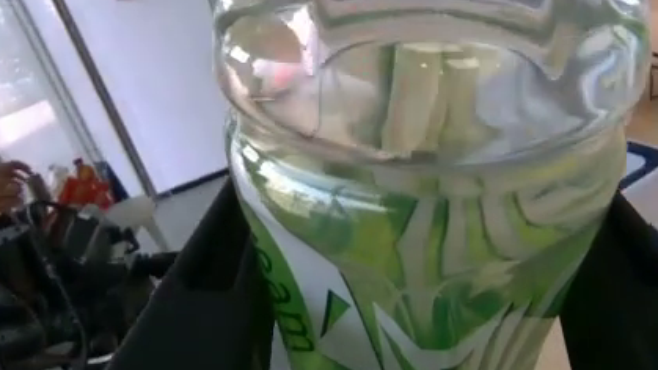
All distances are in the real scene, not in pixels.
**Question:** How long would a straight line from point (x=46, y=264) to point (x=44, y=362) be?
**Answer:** 0.086 metres

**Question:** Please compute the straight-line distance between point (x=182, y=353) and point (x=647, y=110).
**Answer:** 0.653 metres

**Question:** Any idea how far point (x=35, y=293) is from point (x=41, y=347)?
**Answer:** 0.046 metres

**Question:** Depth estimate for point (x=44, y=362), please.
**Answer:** 0.474 metres

